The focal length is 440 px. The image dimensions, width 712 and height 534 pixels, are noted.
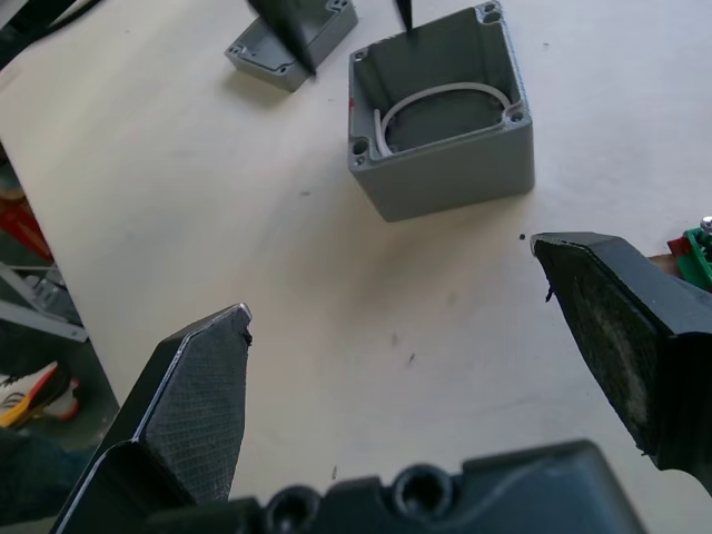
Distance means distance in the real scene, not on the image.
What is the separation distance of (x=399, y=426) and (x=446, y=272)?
7.1cm

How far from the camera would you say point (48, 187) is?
372mm

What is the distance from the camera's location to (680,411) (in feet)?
0.21

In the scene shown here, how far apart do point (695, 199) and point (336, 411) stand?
170mm

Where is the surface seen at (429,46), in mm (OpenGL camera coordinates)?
(36, 107, -212)

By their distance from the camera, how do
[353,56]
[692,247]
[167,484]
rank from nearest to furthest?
[167,484] < [692,247] < [353,56]

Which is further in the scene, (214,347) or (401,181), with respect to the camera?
(401,181)

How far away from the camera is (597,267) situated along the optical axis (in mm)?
76

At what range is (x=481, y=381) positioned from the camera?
17.4 centimetres

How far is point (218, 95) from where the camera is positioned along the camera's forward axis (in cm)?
33.6

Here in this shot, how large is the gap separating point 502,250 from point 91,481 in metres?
0.18

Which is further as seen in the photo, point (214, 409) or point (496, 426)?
point (496, 426)

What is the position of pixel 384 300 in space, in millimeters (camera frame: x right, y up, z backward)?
(13, -18, -206)

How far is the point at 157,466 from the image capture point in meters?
0.06

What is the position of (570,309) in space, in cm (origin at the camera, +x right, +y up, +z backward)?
(4.5, -1.0, -9.2)

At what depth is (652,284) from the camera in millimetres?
67

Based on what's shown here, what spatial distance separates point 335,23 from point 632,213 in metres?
0.22

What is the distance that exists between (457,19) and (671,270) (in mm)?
142

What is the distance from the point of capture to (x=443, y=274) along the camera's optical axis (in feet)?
0.66

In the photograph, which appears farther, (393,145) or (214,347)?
(393,145)

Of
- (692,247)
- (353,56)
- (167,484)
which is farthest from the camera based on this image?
(353,56)

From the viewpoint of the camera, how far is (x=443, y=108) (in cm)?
23.1
